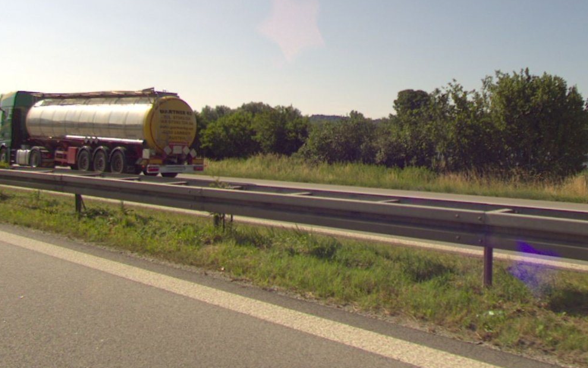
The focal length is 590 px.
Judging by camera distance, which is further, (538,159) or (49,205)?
(538,159)

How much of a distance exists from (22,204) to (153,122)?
9.18 m

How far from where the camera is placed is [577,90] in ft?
86.2

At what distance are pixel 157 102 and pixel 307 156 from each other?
1610cm

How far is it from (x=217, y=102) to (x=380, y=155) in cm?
1212

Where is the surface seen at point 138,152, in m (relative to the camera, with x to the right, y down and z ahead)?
(-5.62, -1.14, 22.06)

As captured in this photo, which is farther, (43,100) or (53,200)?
(43,100)

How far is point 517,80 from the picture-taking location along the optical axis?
26.6m

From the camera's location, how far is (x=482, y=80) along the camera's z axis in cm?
2790

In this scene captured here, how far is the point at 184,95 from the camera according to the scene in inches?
835

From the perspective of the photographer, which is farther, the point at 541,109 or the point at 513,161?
the point at 513,161

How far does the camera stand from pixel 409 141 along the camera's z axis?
31.0 metres

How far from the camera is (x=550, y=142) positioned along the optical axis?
25.0 m

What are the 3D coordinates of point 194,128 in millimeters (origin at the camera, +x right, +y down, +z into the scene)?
(-3366, -1862, 20377)

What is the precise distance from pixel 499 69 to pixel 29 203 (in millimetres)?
22796

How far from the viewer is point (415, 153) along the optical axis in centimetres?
3062

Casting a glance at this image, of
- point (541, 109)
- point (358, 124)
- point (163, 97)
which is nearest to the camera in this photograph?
point (163, 97)

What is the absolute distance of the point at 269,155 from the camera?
133ft

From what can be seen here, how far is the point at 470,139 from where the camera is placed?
2690cm

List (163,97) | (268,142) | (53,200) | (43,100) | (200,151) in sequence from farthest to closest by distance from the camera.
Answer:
(268,142) → (43,100) → (163,97) → (200,151) → (53,200)

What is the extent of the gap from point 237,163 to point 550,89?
14.1 m

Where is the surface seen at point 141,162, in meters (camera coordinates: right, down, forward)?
(-5.44, -0.78, 21.83)

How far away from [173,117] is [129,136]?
2.97 metres
